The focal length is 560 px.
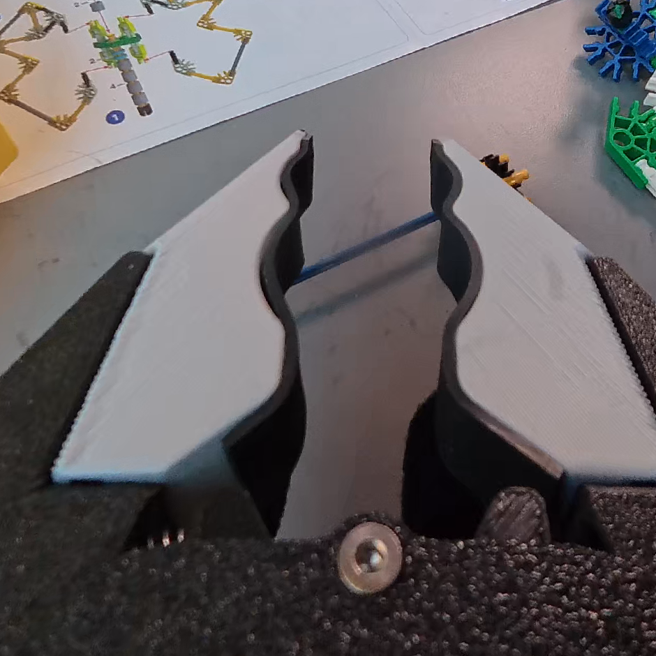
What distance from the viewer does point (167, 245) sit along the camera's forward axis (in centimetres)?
9.9

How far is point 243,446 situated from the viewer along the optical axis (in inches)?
2.86

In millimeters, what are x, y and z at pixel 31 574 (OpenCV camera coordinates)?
(-28, 22, 64)

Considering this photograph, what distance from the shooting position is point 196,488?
0.231 ft

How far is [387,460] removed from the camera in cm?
17.0

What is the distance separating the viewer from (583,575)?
0.182 ft

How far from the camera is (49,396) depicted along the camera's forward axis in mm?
79

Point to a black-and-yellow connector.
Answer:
[504,169]

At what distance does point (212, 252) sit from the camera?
0.319ft

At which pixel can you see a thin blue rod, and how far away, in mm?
[363, 246], 190 mm

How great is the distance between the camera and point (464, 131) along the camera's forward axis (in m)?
0.209
